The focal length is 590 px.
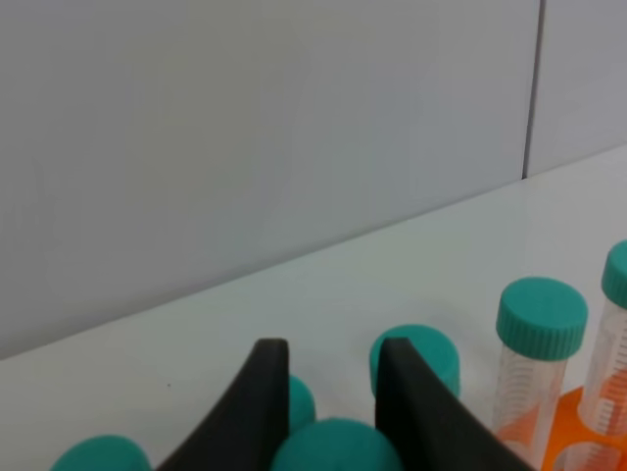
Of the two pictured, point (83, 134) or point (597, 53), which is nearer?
point (83, 134)

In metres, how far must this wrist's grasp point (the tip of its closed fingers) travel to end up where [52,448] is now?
0.235

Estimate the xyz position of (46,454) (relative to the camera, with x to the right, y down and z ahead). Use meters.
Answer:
(-0.135, 0.107, 0.298)

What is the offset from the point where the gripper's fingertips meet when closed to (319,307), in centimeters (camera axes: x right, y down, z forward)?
(-0.3, 1.3, 25.2)

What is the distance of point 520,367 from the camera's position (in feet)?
0.582

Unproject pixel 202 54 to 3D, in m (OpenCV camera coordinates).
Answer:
(-0.064, -0.102, 0.330)

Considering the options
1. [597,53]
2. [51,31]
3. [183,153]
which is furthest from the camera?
[597,53]

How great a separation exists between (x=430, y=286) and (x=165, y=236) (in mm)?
173

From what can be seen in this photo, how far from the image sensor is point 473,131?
45.5 cm

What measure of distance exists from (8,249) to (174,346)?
110 mm

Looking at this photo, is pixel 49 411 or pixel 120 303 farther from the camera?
pixel 120 303

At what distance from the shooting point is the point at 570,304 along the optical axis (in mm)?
165

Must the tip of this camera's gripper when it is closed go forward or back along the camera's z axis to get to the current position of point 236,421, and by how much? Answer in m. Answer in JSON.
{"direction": "back", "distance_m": 0.034}

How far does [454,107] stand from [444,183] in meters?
0.061

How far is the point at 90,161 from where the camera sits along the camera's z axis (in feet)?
1.091

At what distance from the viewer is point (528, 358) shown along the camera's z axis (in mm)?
171

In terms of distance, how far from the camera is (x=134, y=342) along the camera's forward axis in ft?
1.179

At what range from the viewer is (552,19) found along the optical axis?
1.426 ft

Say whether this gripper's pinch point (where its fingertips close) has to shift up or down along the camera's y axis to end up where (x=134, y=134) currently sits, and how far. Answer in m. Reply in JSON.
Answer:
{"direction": "up", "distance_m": 0.088}

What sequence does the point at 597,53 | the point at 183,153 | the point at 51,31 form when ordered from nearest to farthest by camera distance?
1. the point at 51,31
2. the point at 183,153
3. the point at 597,53

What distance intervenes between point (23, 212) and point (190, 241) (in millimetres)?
98

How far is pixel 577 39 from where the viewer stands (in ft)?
1.502

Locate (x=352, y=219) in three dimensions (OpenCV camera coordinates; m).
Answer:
(0.025, -0.014, 0.441)

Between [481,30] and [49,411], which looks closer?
[49,411]

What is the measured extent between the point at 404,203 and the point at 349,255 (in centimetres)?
7.0

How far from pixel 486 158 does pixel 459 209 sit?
0.166 ft

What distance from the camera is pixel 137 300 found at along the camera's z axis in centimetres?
39.1
